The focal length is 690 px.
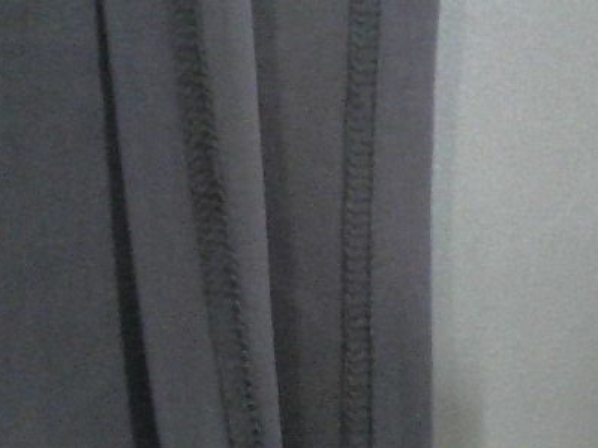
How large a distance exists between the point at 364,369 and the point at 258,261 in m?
0.04

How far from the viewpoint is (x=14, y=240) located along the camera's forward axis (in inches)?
5.66

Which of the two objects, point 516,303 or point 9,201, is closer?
point 9,201

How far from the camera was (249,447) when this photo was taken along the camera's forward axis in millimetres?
146

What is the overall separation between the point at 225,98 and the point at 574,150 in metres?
0.09

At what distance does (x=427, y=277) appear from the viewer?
6.32 inches

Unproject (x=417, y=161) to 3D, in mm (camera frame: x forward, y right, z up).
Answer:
(161, 27, 14)

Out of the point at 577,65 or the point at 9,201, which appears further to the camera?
the point at 577,65

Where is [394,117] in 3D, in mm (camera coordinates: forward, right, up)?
(160, 22, 24)

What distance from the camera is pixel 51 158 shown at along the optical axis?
5.76 inches

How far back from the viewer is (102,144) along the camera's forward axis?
14.8 centimetres

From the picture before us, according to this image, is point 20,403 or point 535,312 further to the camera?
point 535,312

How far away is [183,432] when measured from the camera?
145mm

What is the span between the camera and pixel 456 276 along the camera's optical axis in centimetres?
16.4

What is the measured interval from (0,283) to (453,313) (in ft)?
0.33

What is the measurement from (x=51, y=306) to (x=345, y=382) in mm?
66

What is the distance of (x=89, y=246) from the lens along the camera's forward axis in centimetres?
14.7

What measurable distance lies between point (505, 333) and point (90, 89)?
110mm

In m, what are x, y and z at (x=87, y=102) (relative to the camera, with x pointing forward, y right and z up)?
(0.148, -0.045, 0.026)

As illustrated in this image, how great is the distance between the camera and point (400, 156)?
160mm

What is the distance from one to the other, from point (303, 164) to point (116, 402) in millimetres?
66
